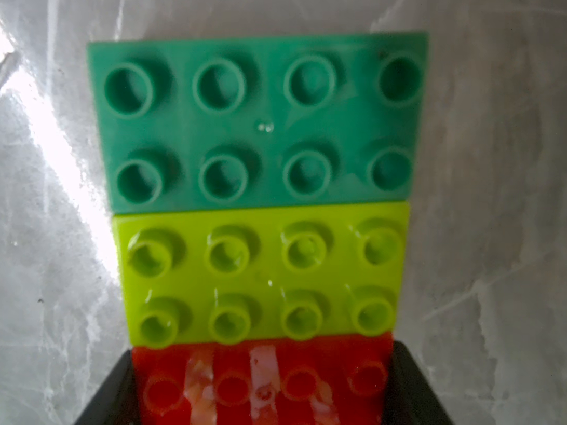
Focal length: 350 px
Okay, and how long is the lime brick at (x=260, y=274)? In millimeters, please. Approximately 59 mm.
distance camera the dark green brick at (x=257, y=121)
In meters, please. Approximately 0.064 m.
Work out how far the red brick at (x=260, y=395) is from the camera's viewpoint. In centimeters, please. Approximately 8.2 cm.
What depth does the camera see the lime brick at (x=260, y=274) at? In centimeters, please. Approximately 7.3 cm.
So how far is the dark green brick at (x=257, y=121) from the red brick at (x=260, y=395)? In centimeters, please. Approximately 6.0 cm.
